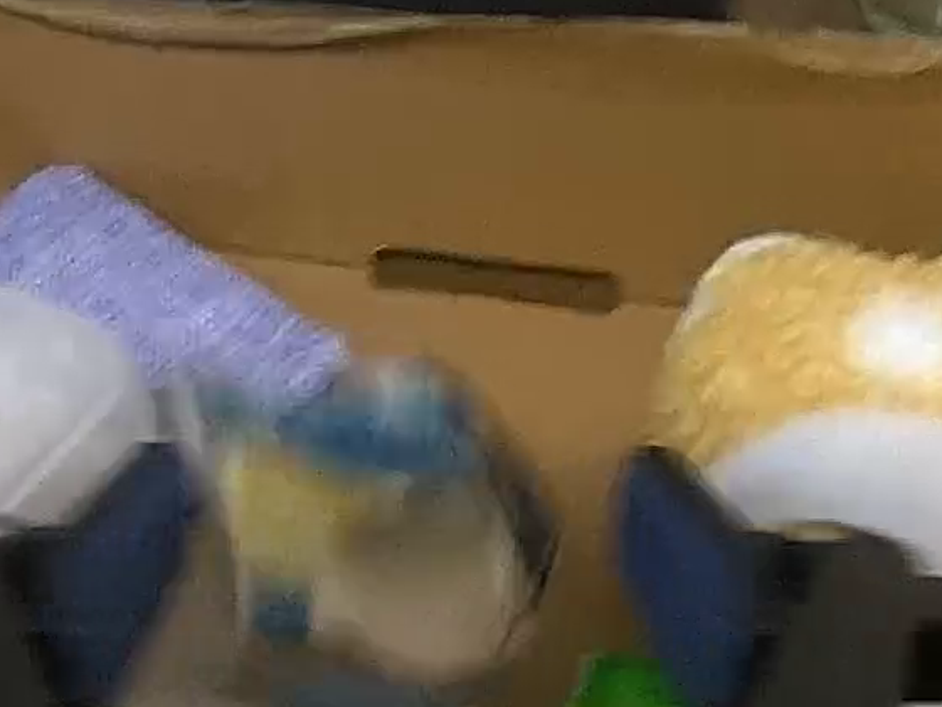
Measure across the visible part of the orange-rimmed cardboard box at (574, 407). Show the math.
Physical span ≈ 13.1 cm
Endpoints: (559, 701), (595, 23)
Span in the image = √((595 − 559)² + (701 − 23)²) = 679 px
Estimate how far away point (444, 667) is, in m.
0.124
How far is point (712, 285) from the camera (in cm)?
21.0
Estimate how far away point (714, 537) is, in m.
0.097
